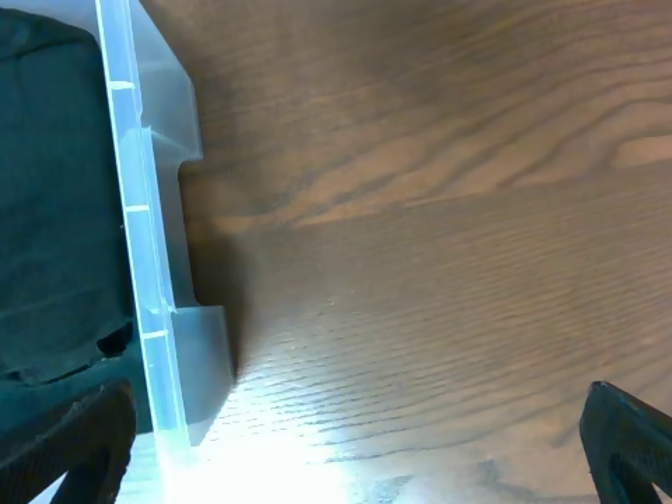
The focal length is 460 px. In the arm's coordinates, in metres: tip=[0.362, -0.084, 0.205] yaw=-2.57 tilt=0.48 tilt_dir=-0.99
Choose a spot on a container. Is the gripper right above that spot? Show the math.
Container: at (163, 312)
Going straight down, the gripper lands at: (361, 318)
Offset right in the picture ≈ -0.079 m
Offset up in the picture ≈ 0.014 m
Picture right, in the arm's axes = (cos(yaw), sin(yaw)) = (cos(-2.57), sin(-2.57)) = (-0.841, -0.541)
Picture up, in the arm's axes = (-sin(yaw), cos(yaw)) = (0.541, -0.841)
Move = offset right × picture right + offset up × picture up = -0.079 × (-0.841, -0.541) + 0.014 × (0.541, -0.841) = (0.074, 0.031) m
Target = tip + move = (0.362, -0.084) + (0.074, 0.031) = (0.436, -0.053) m
Length of the move = √(0.074² + 0.031²) = 0.080 m
Lined up (within 0.02 m)? 0.080 ≥ 0.02, so no
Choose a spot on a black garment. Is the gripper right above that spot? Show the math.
Black garment: at (23, 307)
Going straight down, the gripper lands at: (361, 318)
Offset right in the picture ≈ -0.175 m
Offset up in the picture ≈ 0.013 m
Picture right, in the arm's axes = (cos(yaw), sin(yaw)) = (cos(-2.57), sin(-2.57)) = (-0.841, -0.541)
Picture up, in the arm's axes = (-sin(yaw), cos(yaw)) = (0.541, -0.841)
Move = offset right × picture right + offset up × picture up = -0.175 × (-0.841, -0.541) + 0.013 × (0.541, -0.841) = (0.154, 0.084) m
Target = tip + move = (0.362, -0.084) + (0.154, 0.084) = (0.516, 0.000) m
Length of the move = √(0.154² + 0.084²) = 0.175 m
Lined up (within 0.02 m)? 0.175 ≥ 0.02, so no
